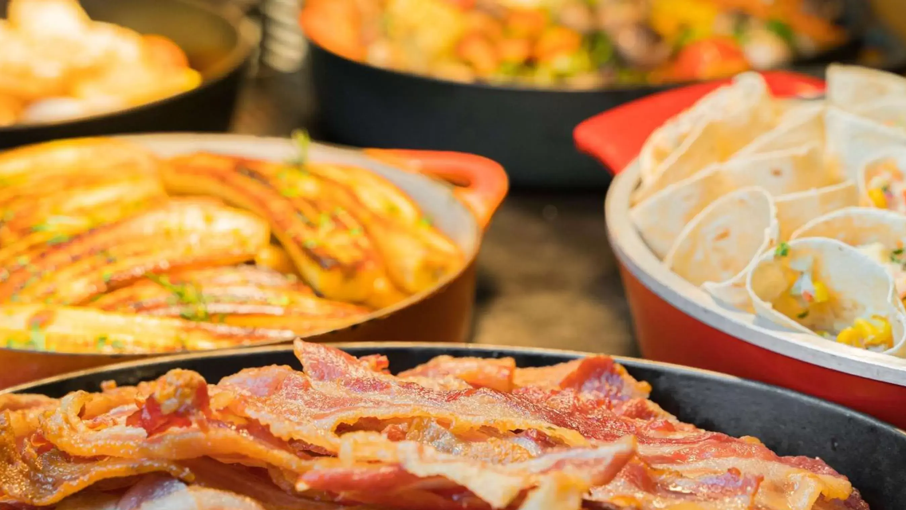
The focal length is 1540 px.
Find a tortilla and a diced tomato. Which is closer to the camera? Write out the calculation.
Tortilla: pixel (721, 182), depth ≈ 57.5 cm
Diced tomato: pixel (709, 59), depth ≈ 80.9 cm
Depths: 57.5 < 80.9
Closer: tortilla
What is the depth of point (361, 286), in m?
0.569
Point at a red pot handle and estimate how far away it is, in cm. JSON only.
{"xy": [657, 109], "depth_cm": 65.9}
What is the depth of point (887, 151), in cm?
58.1
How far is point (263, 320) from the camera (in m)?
0.543
